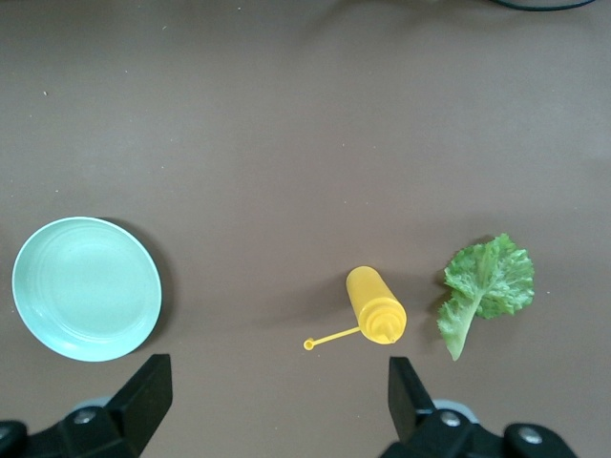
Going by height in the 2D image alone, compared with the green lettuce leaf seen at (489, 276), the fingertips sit lower.
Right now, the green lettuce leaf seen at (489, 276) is 0.405 m from the gripper tips.
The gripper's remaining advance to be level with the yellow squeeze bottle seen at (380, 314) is 0.193 m.
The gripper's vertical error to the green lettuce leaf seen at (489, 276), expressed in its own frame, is 0.037 m down.
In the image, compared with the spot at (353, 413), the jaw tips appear higher.
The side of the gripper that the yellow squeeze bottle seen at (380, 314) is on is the right.
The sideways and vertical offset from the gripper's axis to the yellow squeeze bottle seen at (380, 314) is 0.084 m right and 0.045 m down.
